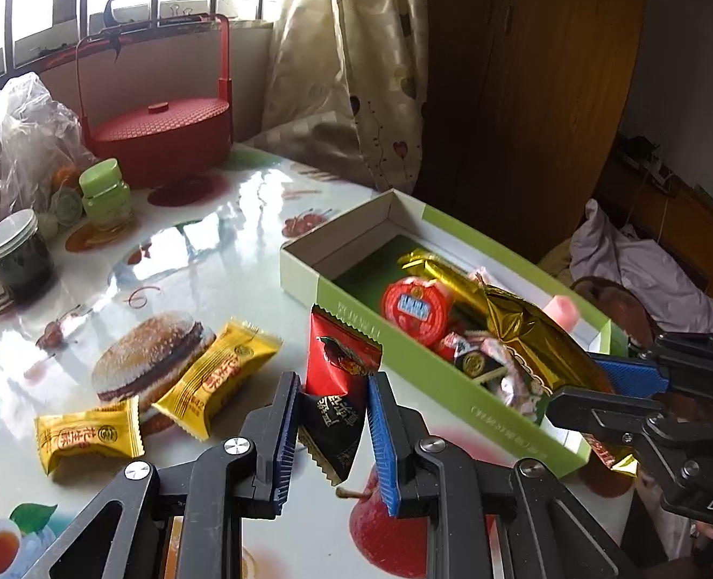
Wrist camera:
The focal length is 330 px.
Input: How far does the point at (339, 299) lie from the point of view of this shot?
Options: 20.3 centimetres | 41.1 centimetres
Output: 20.3 centimetres
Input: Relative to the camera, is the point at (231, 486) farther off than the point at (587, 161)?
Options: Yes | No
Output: No
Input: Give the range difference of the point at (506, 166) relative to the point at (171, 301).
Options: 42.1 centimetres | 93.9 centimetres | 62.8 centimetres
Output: 62.8 centimetres
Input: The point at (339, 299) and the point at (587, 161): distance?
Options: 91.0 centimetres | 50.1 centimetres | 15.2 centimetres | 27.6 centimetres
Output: 91.0 centimetres
